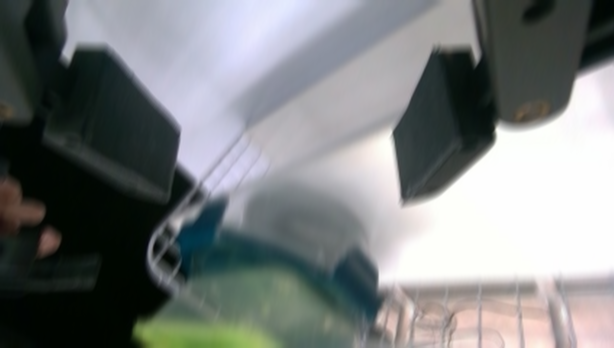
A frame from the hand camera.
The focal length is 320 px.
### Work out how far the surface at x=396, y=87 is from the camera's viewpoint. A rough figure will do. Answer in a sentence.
That's 358 mm.

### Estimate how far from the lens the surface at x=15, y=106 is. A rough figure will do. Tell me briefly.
Roughly 65 mm from the viewpoint.

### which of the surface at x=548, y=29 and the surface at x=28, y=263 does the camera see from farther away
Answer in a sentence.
The more distant is the surface at x=28, y=263.

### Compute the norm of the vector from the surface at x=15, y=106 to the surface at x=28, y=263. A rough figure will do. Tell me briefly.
roughly 210 mm

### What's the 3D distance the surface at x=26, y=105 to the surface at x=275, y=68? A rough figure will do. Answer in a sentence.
It's about 370 mm.

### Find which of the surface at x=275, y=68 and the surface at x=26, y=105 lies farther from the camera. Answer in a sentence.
The surface at x=275, y=68 is the farther one.

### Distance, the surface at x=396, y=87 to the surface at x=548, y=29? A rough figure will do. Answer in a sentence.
That's roughly 326 mm.

